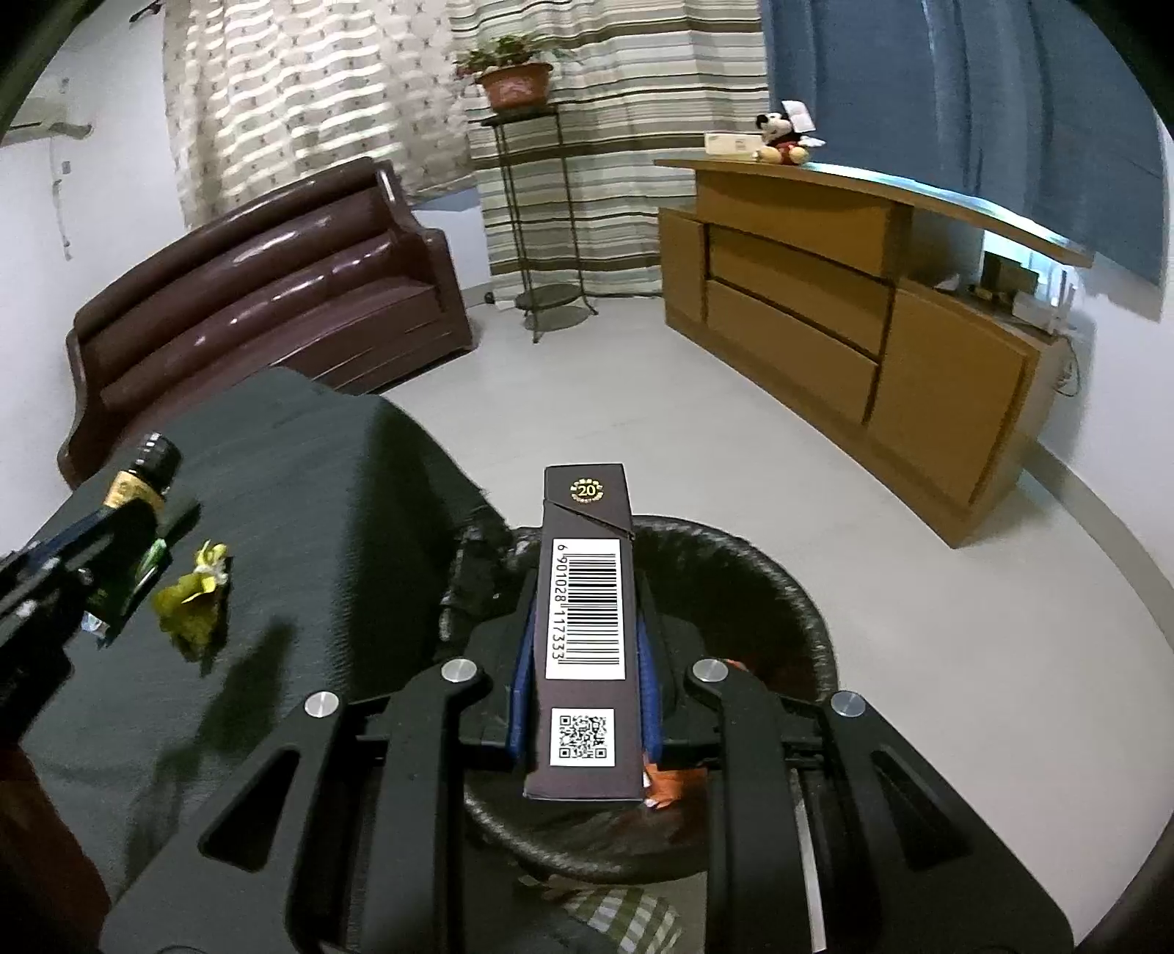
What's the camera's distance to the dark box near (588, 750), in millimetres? Roughly 71 millimetres.
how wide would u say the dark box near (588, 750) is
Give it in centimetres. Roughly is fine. Roughly 2 centimetres.
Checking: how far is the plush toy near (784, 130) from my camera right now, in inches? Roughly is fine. Roughly 35 inches.
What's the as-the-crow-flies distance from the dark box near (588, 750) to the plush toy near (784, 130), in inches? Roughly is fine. Roughly 54 inches.
